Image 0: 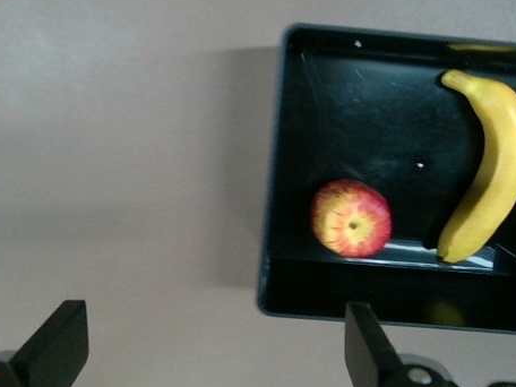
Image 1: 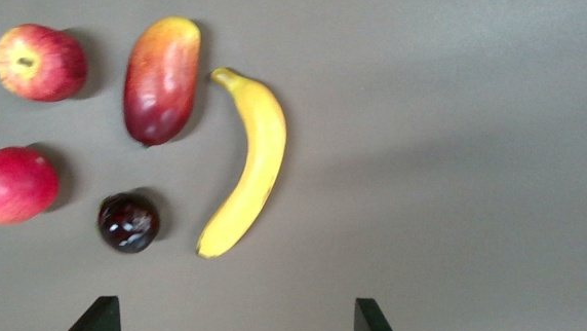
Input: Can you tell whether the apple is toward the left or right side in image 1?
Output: left
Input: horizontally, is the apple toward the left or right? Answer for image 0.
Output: right
